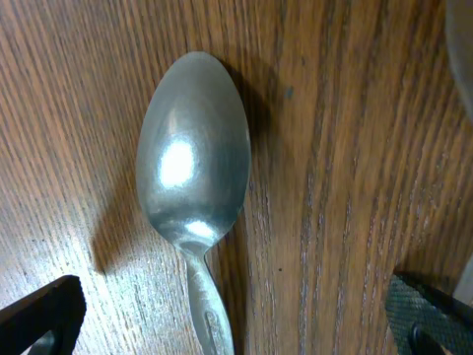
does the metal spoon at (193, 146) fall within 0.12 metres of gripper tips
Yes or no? Yes.
